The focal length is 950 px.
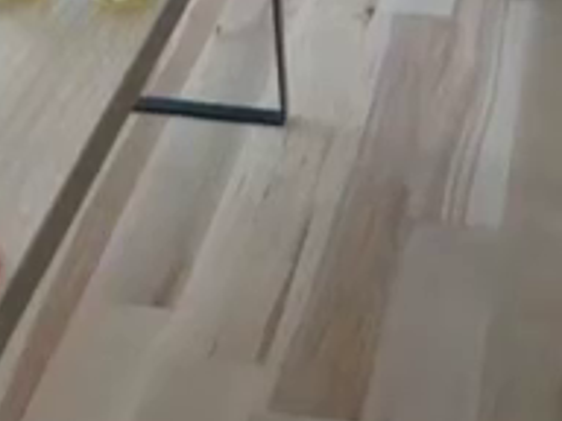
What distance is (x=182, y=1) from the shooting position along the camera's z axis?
0.333 metres

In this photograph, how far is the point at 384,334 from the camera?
397 millimetres

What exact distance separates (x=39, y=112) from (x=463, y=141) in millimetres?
258

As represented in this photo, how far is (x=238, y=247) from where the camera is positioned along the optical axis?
442mm

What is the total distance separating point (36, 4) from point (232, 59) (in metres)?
0.231

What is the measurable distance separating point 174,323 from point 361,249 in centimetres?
9.1

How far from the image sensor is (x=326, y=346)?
396 millimetres

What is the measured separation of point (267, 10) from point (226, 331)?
24.6 centimetres

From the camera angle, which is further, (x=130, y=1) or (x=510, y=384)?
(x=510, y=384)

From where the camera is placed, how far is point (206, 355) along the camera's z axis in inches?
15.62

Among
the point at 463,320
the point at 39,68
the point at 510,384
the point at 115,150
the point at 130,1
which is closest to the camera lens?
the point at 39,68

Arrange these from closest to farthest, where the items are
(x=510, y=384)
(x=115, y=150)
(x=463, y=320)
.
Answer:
(x=510, y=384) < (x=463, y=320) < (x=115, y=150)

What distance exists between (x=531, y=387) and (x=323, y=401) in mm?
84

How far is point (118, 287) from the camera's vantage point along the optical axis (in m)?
0.429

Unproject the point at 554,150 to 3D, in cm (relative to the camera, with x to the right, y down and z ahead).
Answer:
(13.7, -2.9, 47.4)

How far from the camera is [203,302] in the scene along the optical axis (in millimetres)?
419

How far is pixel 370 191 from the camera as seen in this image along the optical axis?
462mm

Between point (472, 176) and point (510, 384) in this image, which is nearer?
point (510, 384)

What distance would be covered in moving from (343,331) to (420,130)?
0.452 ft

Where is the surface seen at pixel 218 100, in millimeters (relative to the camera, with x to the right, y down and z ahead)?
(-32, -57, 522)

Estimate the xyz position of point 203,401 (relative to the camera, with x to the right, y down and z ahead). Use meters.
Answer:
(-0.031, 0.078, 0.379)

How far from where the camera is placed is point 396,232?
17.36 inches

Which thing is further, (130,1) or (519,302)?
(519,302)
